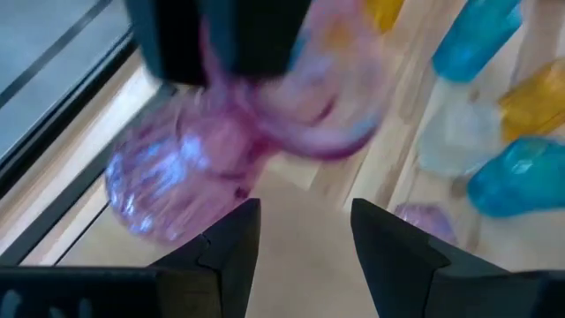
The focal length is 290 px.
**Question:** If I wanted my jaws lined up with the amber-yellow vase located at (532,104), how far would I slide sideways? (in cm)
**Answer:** 25.3 cm right

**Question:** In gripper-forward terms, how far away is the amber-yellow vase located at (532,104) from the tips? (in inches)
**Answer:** 8.2 in

